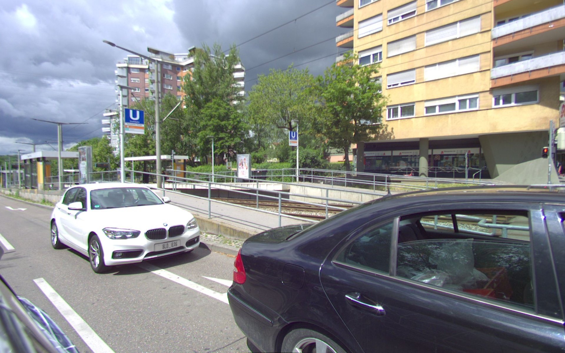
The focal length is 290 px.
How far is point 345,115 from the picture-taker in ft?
83.9

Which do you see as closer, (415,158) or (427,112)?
(427,112)

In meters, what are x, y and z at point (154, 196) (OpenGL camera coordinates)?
(-2.72, -0.45, -6.45)

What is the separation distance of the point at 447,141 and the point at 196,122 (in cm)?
5119

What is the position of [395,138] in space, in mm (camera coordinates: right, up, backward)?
(10369, 3240, -26064)

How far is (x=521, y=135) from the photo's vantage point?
68.7 feet

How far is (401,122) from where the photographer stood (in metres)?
25.7

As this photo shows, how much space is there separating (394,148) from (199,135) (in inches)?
1273

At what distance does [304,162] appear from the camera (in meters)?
30.4

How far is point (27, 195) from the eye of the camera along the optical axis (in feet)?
85.4

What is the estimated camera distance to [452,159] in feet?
87.7

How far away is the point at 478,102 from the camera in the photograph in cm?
2177

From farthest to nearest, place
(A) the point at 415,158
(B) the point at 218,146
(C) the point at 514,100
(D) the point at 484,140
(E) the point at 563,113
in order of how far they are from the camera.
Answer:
(B) the point at 218,146
(A) the point at 415,158
(D) the point at 484,140
(C) the point at 514,100
(E) the point at 563,113

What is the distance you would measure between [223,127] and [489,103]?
39.1 meters

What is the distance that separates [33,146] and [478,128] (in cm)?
7729

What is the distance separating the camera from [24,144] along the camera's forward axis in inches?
2392

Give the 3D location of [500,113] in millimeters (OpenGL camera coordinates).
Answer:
(15709, 4276, -20767)

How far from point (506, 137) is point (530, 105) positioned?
2.66m

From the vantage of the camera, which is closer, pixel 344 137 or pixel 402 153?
pixel 344 137

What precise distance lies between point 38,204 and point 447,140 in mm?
32707

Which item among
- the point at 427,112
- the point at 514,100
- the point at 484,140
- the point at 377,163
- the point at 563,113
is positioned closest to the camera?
the point at 563,113

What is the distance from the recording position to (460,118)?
22464 mm

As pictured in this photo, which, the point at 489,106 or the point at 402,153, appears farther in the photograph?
the point at 402,153
